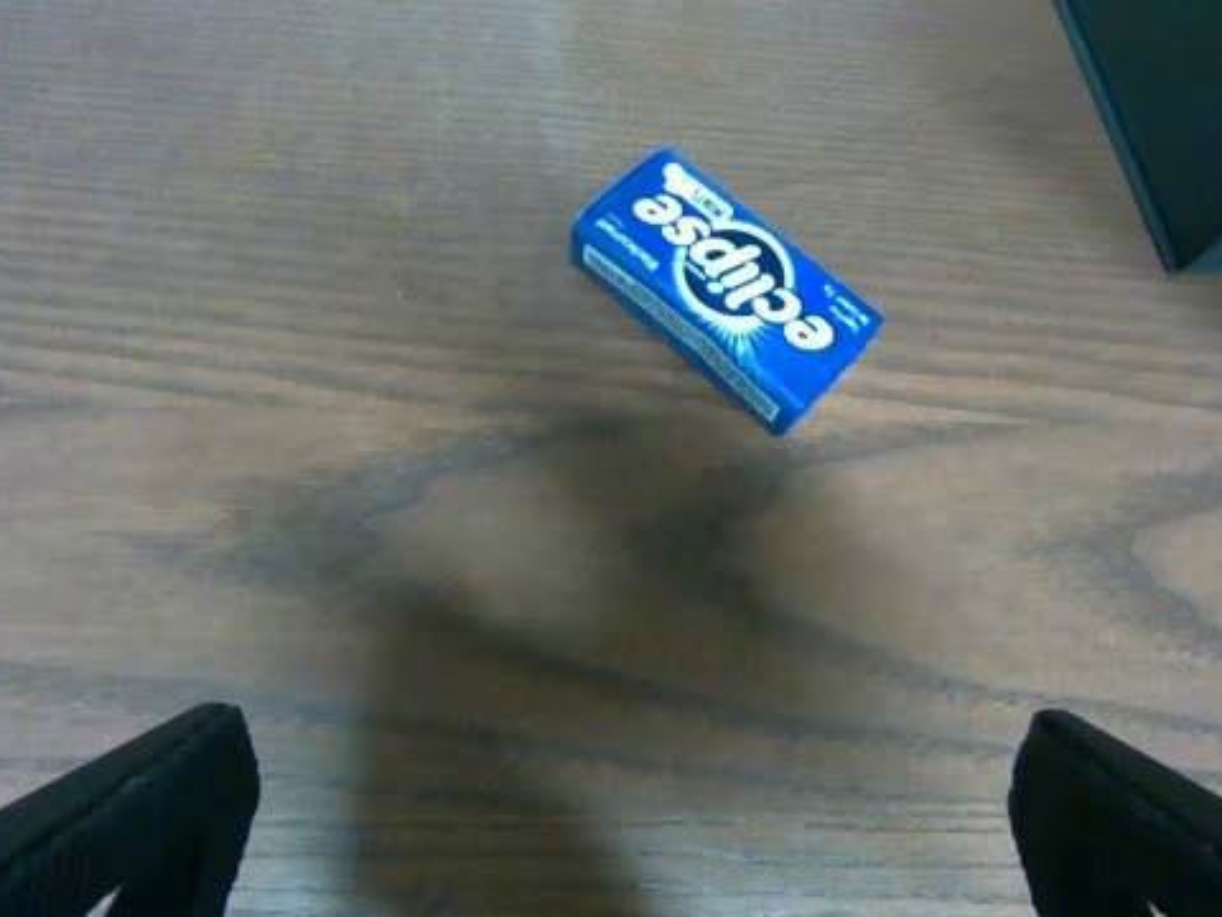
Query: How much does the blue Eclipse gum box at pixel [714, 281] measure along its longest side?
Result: 0.077 m.
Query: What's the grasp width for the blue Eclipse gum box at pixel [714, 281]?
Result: 0.039 m.
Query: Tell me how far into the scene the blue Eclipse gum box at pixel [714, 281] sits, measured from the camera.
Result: 0.209 m.
